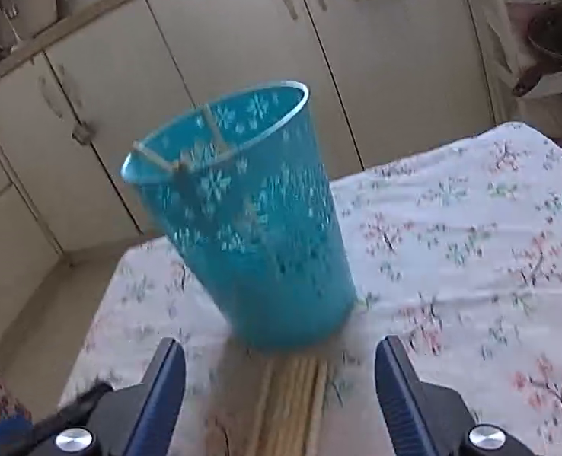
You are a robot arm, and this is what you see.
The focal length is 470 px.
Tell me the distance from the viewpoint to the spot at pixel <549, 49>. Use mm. Approximately 805 mm
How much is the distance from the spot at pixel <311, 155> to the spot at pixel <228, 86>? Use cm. Approximately 94.0 cm
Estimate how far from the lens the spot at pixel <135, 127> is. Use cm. Approximately 125.5 cm
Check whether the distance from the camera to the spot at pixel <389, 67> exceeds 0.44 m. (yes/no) Yes
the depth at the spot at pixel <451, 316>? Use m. Approximately 0.297 m
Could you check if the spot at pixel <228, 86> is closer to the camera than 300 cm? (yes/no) Yes
